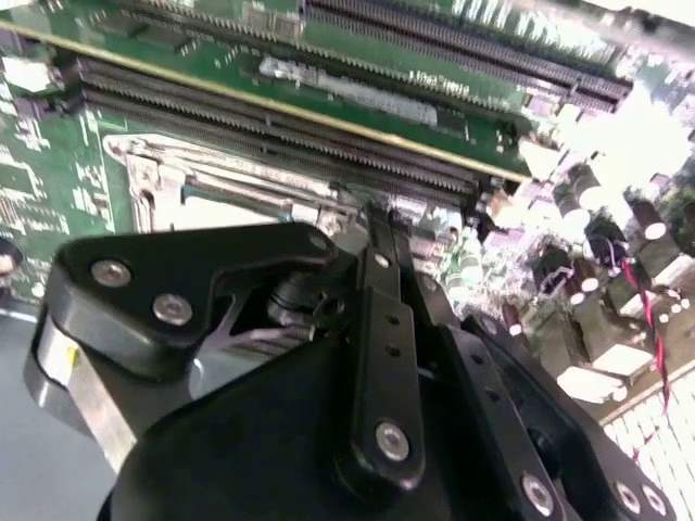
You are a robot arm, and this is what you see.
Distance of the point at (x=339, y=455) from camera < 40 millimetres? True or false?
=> False.
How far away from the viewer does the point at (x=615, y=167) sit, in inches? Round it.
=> 5 inches.
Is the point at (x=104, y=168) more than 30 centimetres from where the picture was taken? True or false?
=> False.
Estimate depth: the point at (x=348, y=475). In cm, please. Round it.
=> 6 centimetres.
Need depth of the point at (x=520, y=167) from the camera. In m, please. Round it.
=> 0.11 metres.
